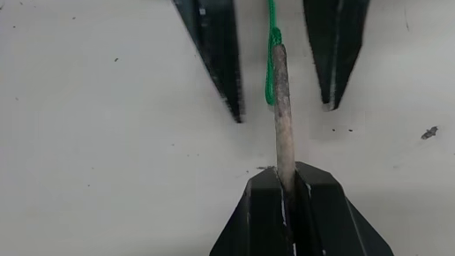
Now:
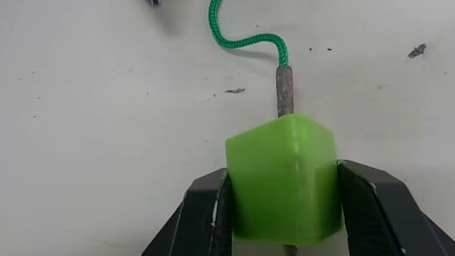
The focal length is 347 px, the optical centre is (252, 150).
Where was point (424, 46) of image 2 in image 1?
[436, 128]
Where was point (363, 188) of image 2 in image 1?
on the gripper
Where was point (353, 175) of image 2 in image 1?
on the gripper
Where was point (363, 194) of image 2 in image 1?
on the gripper
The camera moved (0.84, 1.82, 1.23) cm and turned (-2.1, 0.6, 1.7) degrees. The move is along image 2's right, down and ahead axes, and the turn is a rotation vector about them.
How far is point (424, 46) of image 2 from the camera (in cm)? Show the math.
Same point in image 1: (436, 128)
Lens distortion: small
With the camera's turn undone = (436, 128) rotated by (2.1, -0.6, -1.7) degrees = (431, 110)
Disparity in y = 110 - 46 = 64 px
Pixels from centre = 110 - 150 = -40 px
Depth = (focal length × move down - pixels from centre × move ahead) / disparity = (347 × 1.82 - (-40) × 1.23) / 64 = (631.54 - (-49.2)) / 64 = 680.74 / 64 = 10.6 cm
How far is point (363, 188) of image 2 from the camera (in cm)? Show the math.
Same point in image 1: it moves with the camera, so can't triangulate
Estimated depth ≈ 7.6 cm
